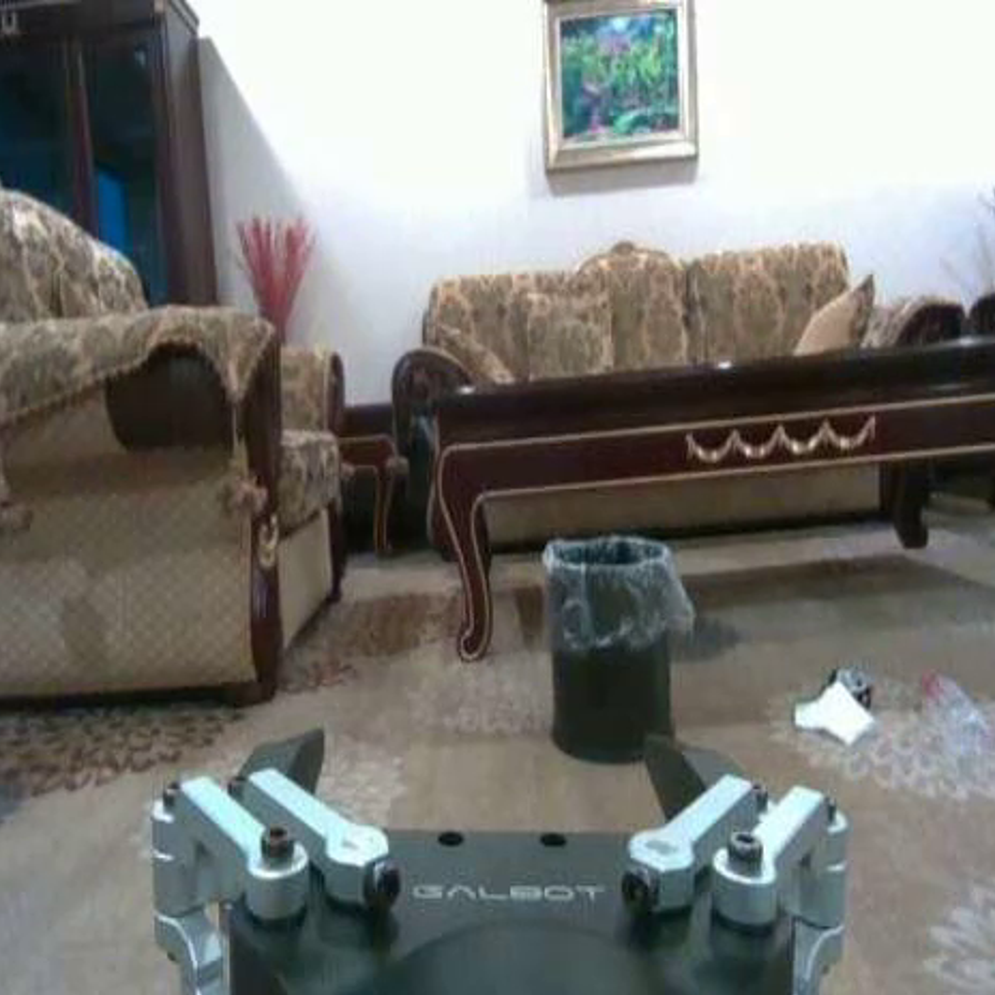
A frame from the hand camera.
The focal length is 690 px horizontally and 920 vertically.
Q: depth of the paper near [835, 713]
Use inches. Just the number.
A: 47.6
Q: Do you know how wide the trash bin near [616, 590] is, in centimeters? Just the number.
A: 20.3
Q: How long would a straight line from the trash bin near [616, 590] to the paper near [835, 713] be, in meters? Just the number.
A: 0.443
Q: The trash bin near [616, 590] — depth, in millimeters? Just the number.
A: 1140
